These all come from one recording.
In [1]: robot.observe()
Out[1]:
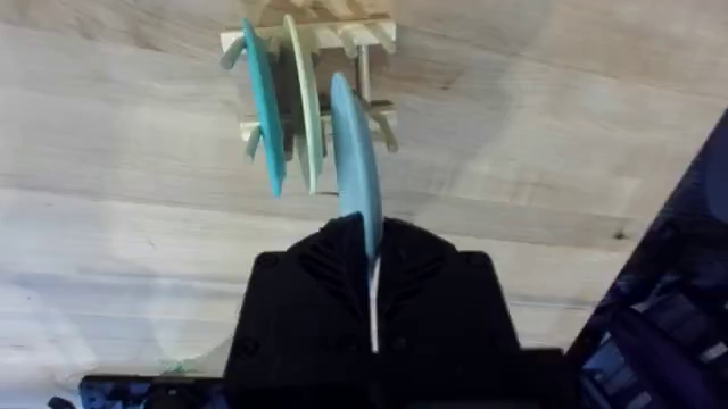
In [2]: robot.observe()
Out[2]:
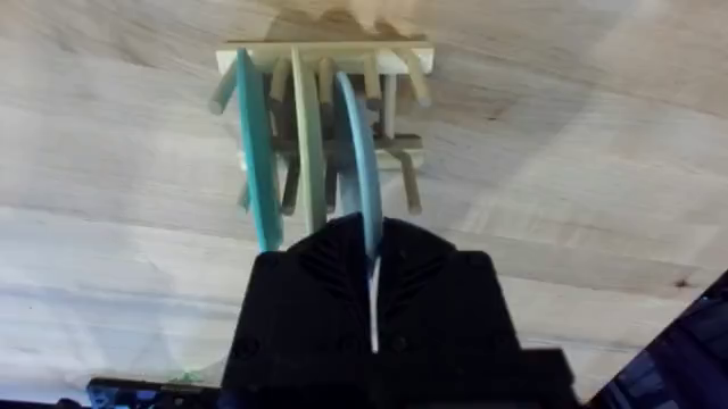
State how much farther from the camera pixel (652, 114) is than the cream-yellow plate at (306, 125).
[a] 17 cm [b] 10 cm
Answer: b
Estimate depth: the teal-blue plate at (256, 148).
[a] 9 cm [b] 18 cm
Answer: b
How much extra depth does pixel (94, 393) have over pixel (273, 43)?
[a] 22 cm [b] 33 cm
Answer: a
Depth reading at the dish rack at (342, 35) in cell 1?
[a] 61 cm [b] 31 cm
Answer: b
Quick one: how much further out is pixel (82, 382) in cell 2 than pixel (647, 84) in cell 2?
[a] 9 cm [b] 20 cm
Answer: b
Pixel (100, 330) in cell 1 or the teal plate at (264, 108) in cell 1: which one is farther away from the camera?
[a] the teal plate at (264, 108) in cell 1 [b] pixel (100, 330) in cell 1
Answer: b
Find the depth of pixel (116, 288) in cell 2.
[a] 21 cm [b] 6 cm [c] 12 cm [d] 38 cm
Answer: d
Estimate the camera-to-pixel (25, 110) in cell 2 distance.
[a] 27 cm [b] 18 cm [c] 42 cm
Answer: a
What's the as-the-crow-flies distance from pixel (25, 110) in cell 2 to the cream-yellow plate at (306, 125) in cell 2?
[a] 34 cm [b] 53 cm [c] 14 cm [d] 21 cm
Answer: d
